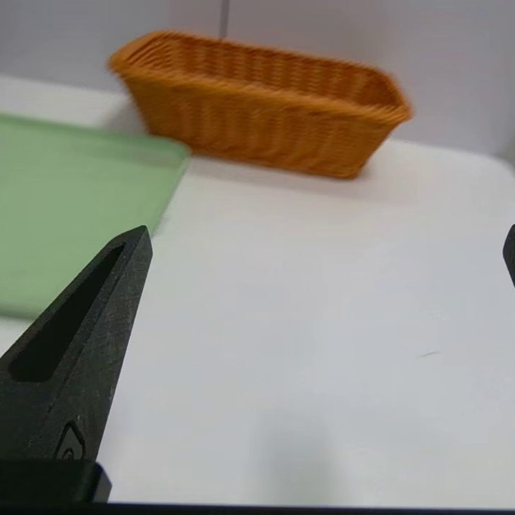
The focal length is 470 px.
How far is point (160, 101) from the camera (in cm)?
44.2
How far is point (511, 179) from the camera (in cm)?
58.9
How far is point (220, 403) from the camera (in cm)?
24.4
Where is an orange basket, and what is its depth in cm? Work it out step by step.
Position in the image: (265, 106)
Edge pixels: (123, 81), (392, 128)
Apparent span = √((392 - 123)² + (128 - 81)²) = 273 px
True span ≈ 25.5 cm
Depth = focal length × true span / apparent span = 470 × 25.5 / 273 = 43.9 cm
